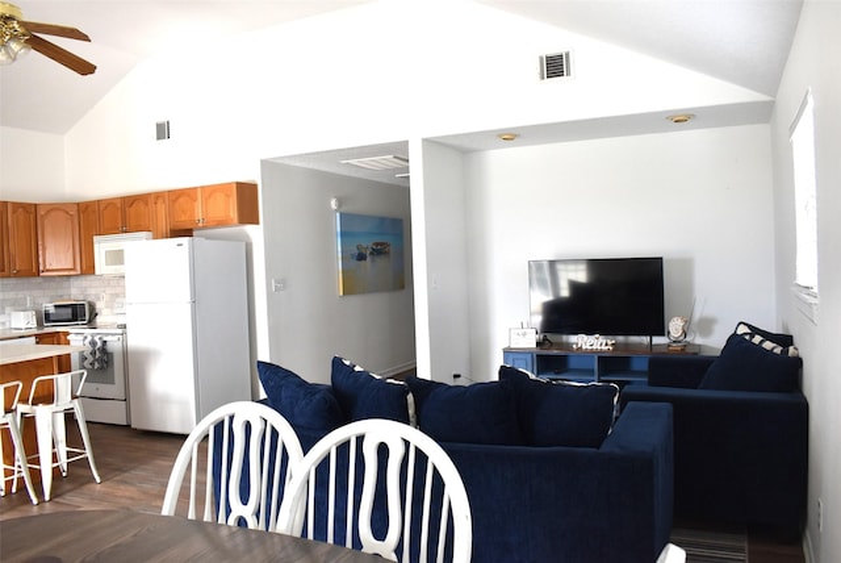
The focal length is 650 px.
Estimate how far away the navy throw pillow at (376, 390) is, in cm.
260.7
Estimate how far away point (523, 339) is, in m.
5.617
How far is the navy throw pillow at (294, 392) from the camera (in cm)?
266.2
